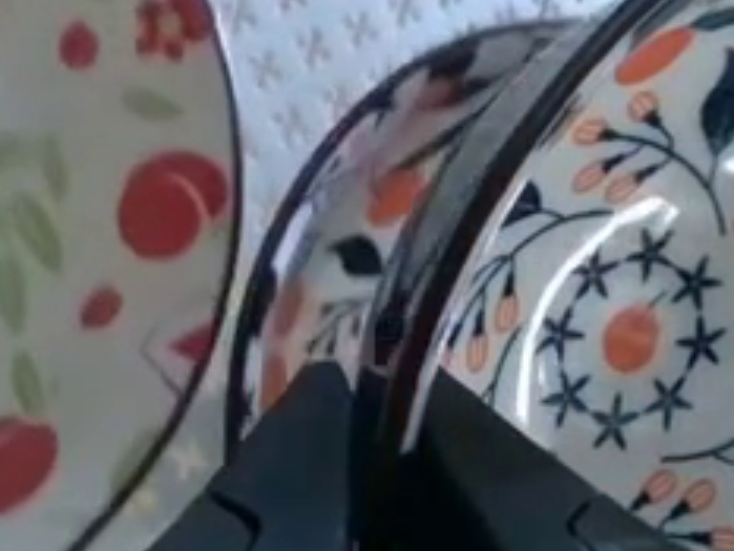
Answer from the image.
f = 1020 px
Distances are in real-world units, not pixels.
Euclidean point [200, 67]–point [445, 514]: 70 mm
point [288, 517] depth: 71 mm
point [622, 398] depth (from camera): 155 mm
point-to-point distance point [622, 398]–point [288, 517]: 94 mm
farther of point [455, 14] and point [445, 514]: point [455, 14]
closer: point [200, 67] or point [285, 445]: point [285, 445]
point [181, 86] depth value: 129 mm
